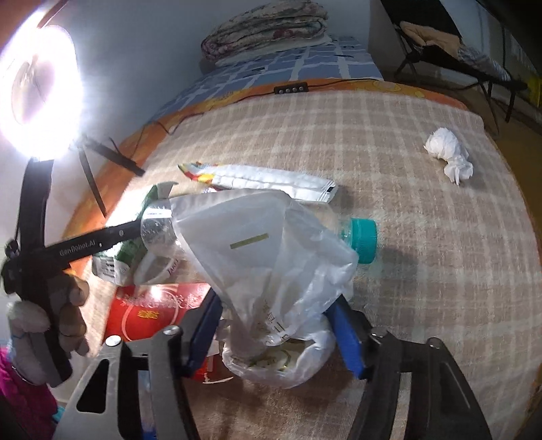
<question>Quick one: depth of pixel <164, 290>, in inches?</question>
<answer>Maybe 6.4 inches.</answer>
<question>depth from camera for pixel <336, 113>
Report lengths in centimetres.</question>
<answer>The depth is 26.0 centimetres.</answer>
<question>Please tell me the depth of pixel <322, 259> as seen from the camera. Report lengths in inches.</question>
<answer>That's 3.8 inches.</answer>
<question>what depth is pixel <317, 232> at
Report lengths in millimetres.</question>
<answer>Close to 96 millimetres.</answer>
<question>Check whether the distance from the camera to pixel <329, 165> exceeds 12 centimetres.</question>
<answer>yes</answer>
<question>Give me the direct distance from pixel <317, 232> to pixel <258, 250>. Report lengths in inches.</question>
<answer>Estimated: 1.1 inches.</answer>
